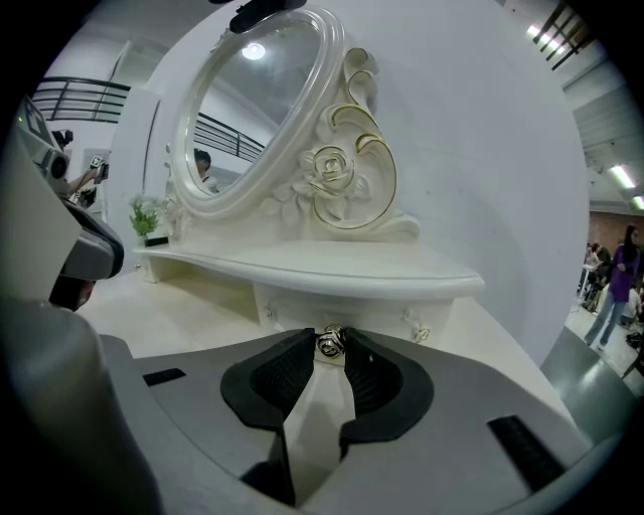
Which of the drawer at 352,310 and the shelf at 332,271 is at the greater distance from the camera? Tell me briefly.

The drawer, it's more distant.

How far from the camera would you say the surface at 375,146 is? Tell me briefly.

That's 0.158 metres.

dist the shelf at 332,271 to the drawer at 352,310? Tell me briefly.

About 0.042 metres.

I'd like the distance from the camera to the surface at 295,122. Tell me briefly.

I'd say 0.172 metres.

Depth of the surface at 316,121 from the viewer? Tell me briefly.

The camera is 0.169 metres from the surface at 316,121.

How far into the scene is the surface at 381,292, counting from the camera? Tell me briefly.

Looks like 0.070 metres.

